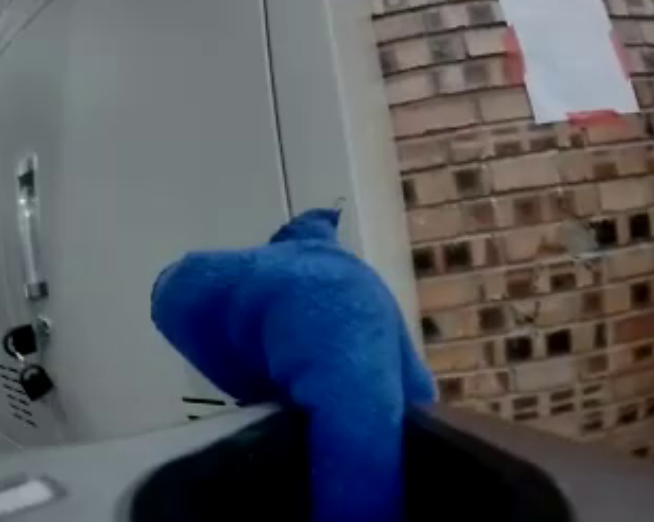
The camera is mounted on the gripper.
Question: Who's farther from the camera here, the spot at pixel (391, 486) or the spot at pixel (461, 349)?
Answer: the spot at pixel (461, 349)

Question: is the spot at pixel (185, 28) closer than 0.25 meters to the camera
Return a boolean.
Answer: true

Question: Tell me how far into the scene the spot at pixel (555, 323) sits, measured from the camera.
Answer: 0.477 meters

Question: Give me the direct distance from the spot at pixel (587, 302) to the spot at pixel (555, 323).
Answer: 0.069 meters

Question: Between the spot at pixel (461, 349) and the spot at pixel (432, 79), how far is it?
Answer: 0.480 meters

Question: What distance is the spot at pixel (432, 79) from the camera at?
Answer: 0.487 meters

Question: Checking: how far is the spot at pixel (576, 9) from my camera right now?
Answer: 0.388 meters

